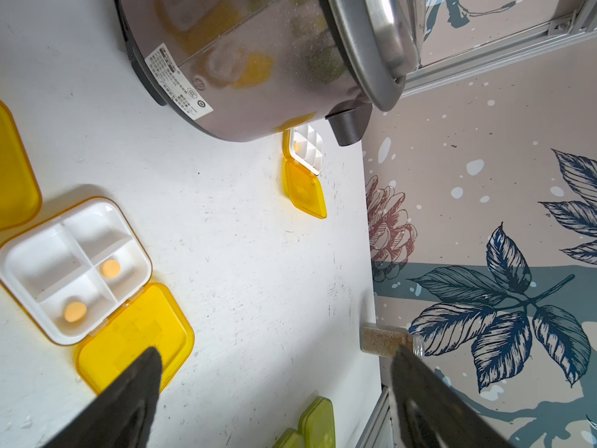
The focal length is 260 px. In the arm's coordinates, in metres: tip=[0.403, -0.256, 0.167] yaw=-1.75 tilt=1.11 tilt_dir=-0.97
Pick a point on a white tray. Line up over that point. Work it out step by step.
White tray: at (46, 264)
Spot straight below the gripper: (103, 318)
Gap right in the picture ≈ -0.030 m
Gap up in the picture ≈ 0.032 m
Picture right, in the arm's axes = (cos(yaw), sin(yaw)) = (cos(-1.75), sin(-1.75)) = (-0.178, -0.984)
Picture up, in the arm's axes = (-sin(yaw), cos(yaw)) = (0.984, -0.178)
Move = gap right · picture right + gap up · picture up = -0.030 · (-0.178, -0.984) + 0.032 · (0.984, -0.178) = (0.037, 0.024) m
New position = tip + move = (0.403, -0.256) + (0.037, 0.024) = (0.440, -0.232) m
Length of the move = √(0.037² + 0.024²) = 0.044 m
Lined up before moving (within 0.02 m)? 0.044 ≥ 0.02, so no
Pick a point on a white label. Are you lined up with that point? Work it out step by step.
White label: at (172, 80)
Spot straight below the gripper: (103, 318)
Gap right in the picture ≈ 0.008 m
Gap up in the picture ≈ 0.150 m
Picture right, in the arm's axes = (cos(yaw), sin(yaw)) = (cos(-1.75), sin(-1.75)) = (-0.178, -0.984)
Picture up, in the arm's axes = (-sin(yaw), cos(yaw)) = (0.984, -0.178)
Move = gap right · picture right + gap up · picture up = 0.008 · (-0.178, -0.984) + 0.150 · (0.984, -0.178) = (0.146, -0.035) m
New position = tip + move = (0.403, -0.256) + (0.146, -0.035) = (0.549, -0.291) m
Length of the move = √(0.146² + (-0.035)²) = 0.150 m
Lined up (within 0.02 m)? 0.150 ≥ 0.02, so no
